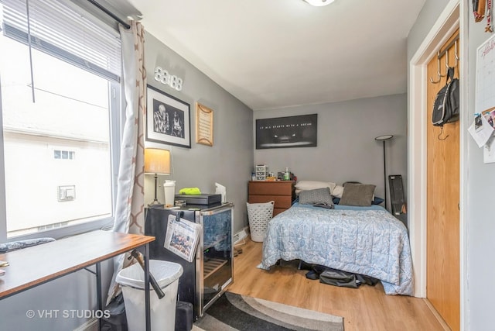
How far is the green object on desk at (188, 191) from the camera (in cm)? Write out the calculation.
Edge pixels: (179, 191), (200, 191)
Real span ≈ 20.9 cm
Span in pixels = 200 - 179 = 21 px
Focal length ≈ 220 px
Depth = focal length * real span / span in pixels = 220 * 20.9 / 21 = 219.0 cm
